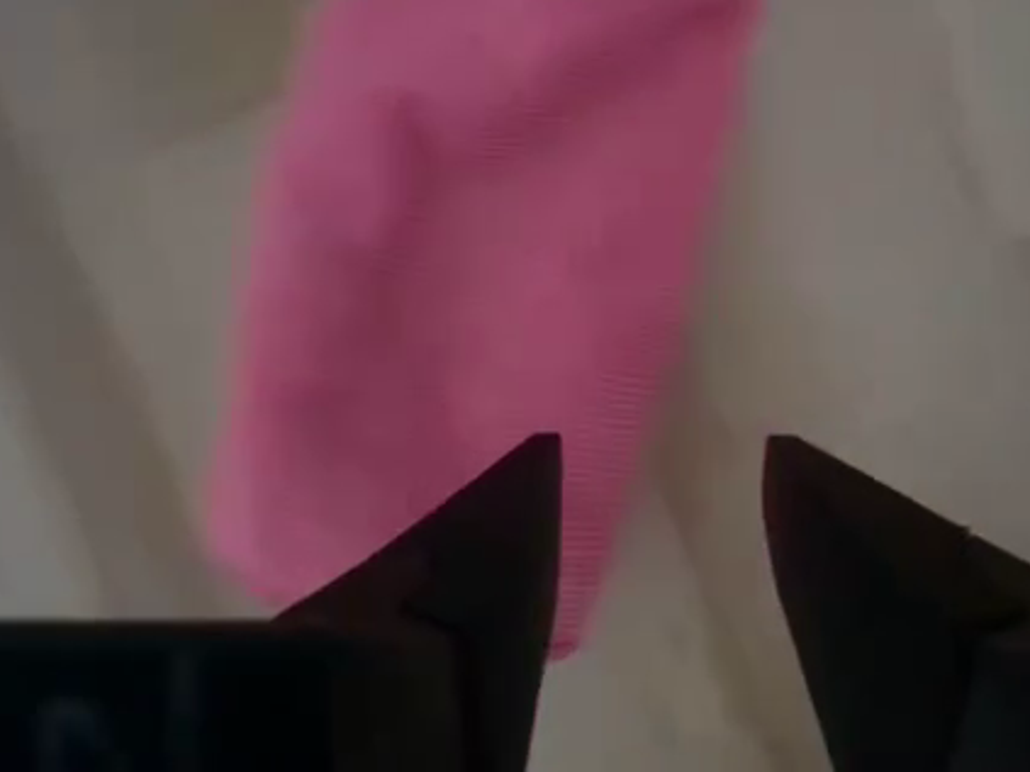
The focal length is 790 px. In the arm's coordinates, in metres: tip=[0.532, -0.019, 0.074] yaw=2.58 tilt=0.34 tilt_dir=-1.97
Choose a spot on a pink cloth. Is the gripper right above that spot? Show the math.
Pink cloth: pixel (512, 105)
Going straight down, the gripper lands at: (671, 418)
Error right in the picture ~ -0.034 m
Error up in the picture ~ 0.069 m
Picture right, in the arm's axes = (cos(yaw), sin(yaw)) = (cos(2.58), sin(2.58)) = (-0.846, 0.533)
Picture up, in the arm's axes = (-sin(yaw), cos(yaw)) = (-0.533, -0.846)
Move = error right * picture right + error up * picture up = -0.034 * (-0.846, 0.533) + 0.069 * (-0.533, -0.846) = (-0.008, -0.076) m
New position = tip + move = (0.532, -0.019) + (-0.008, -0.076) = (0.524, -0.095) m
Length of the move = sqrt((-0.008)**2 + (-0.076)**2) = 0.076 m
Lined up (within 0.02 m)? 0.076 >= 0.02, so no
